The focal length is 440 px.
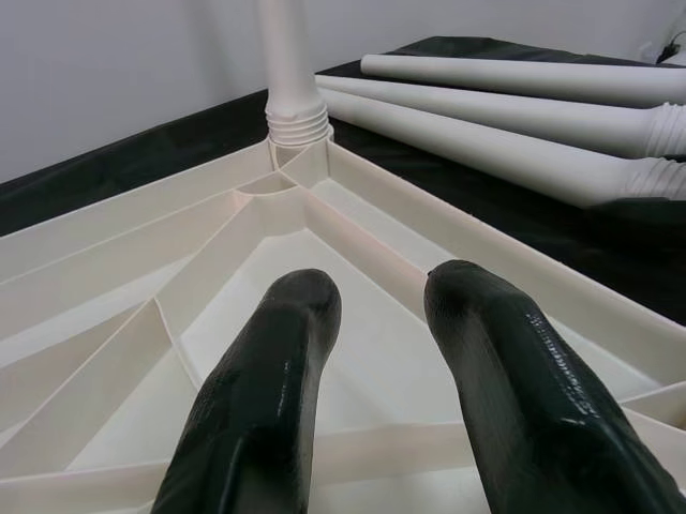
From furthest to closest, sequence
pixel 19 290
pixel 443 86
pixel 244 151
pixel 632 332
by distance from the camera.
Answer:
pixel 443 86, pixel 244 151, pixel 19 290, pixel 632 332

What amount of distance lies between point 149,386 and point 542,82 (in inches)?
14.58

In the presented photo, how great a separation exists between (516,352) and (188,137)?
1.484ft

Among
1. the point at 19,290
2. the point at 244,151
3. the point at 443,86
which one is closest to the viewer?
the point at 19,290

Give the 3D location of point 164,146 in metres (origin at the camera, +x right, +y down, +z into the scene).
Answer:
(-0.184, -0.111, 0.441)

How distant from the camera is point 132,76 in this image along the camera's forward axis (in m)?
0.45

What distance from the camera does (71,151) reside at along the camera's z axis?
0.44m

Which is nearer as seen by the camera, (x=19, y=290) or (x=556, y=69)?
(x=19, y=290)

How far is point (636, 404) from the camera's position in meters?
0.15

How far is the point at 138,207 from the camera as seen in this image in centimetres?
28.9

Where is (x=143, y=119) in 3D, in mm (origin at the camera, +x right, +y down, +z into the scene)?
(-220, -147, 470)

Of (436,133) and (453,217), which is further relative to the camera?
(436,133)

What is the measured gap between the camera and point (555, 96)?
365 millimetres

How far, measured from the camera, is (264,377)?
0.06 m

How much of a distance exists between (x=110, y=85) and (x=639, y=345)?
49.1 cm

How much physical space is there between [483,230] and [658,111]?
14.0cm

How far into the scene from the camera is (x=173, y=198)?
30.1 cm

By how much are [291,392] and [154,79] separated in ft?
1.61

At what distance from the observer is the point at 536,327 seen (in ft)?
0.22

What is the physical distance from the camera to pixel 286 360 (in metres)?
0.07

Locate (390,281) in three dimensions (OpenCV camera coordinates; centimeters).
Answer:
(2.3, 1.3, 22.5)

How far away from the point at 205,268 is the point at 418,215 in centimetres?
12.8
